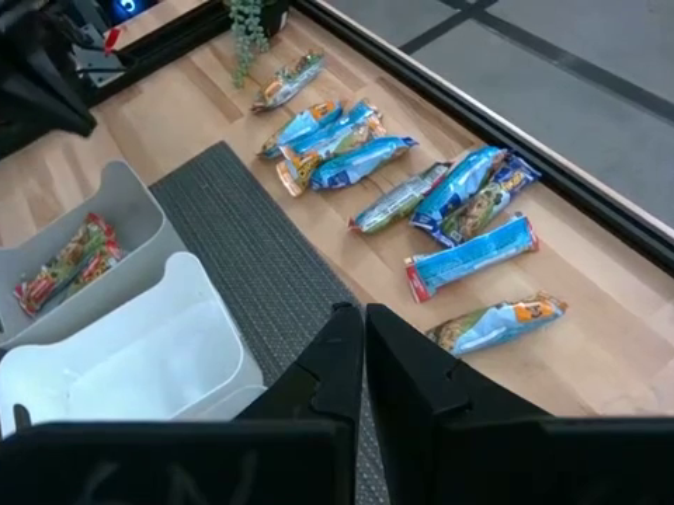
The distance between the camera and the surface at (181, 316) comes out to 45.8 cm.
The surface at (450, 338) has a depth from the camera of 38.7 cm.
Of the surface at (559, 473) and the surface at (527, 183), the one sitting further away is the surface at (527, 183).
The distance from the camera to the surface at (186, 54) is 71.8 cm.
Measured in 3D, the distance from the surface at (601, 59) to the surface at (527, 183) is 160.3 cm.
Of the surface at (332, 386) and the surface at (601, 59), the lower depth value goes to the surface at (332, 386).
